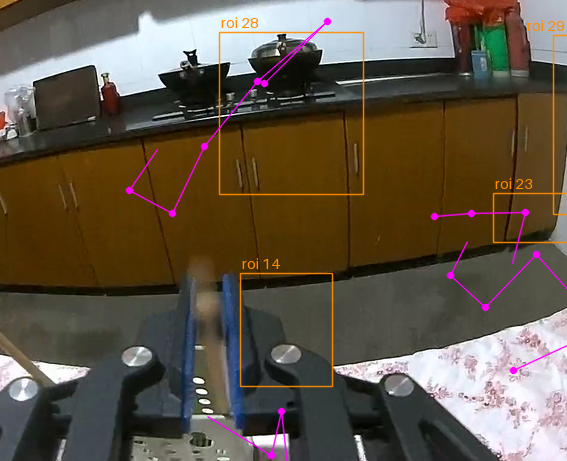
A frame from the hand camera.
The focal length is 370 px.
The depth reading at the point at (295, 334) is 4.4 ft.
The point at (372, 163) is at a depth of 4.5 ft.
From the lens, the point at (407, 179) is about 4.6 ft away.
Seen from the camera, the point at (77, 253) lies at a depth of 4.9 ft.
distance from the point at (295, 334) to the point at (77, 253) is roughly 3.4 ft
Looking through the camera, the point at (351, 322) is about 4.5 ft away.
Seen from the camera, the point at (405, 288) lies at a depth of 4.9 ft.
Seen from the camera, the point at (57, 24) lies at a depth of 5.0 ft.
